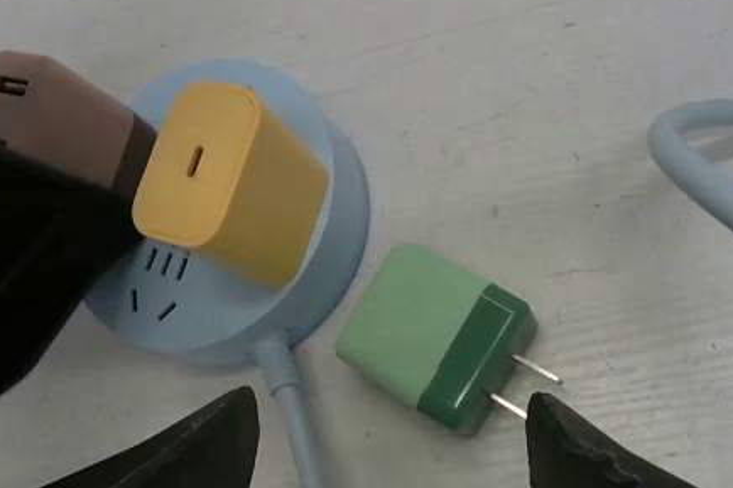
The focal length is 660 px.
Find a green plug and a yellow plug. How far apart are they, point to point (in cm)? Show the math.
Green plug: pixel (434, 333), depth: about 18.2 cm
Yellow plug: pixel (232, 186), depth: about 15.9 cm
Offset across the image: about 6.1 cm
Depth offset = 18.2 - 15.9 = 2.3 cm
Total distance = sqrt(offset across the image^2 + depth offset^2) = sqrt(6.1^2 + 2.3^2) = 6.5 cm
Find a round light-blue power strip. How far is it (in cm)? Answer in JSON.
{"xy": [183, 308], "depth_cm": 20.3}
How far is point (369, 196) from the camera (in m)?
0.226
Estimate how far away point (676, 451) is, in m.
0.183
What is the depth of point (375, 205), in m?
0.225
